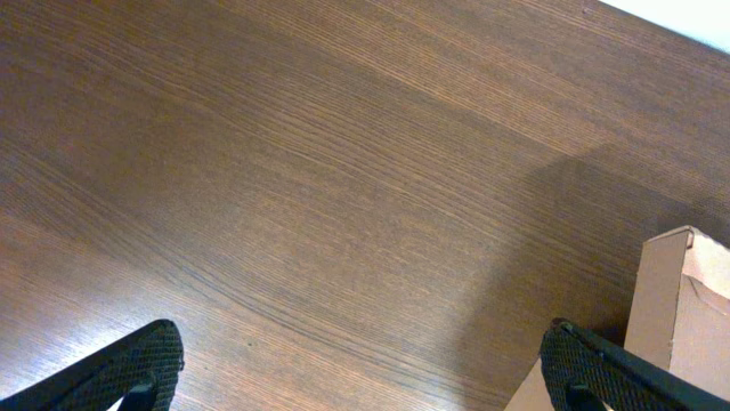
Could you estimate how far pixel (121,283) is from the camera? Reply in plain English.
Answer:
The distance from the camera to pixel (121,283) is 36.5 cm.
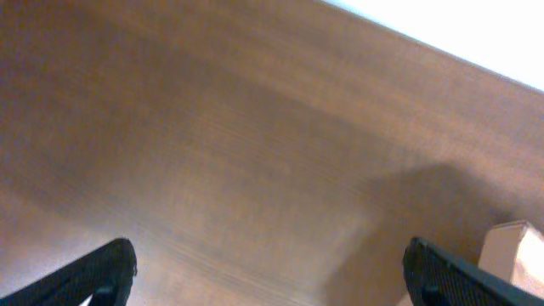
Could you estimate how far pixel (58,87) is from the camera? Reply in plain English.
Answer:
The distance from the camera to pixel (58,87) is 37.8 cm.
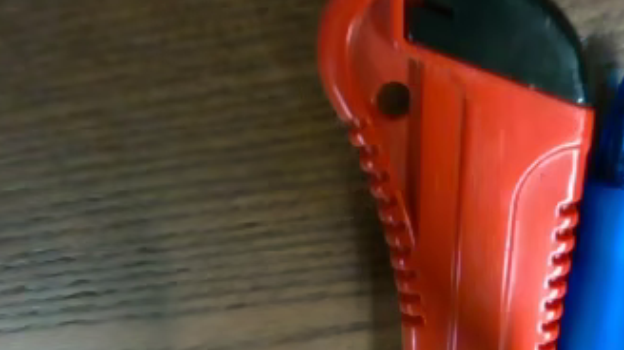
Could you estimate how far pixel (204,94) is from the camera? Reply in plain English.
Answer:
The distance from the camera to pixel (204,94) is 10.3 cm.
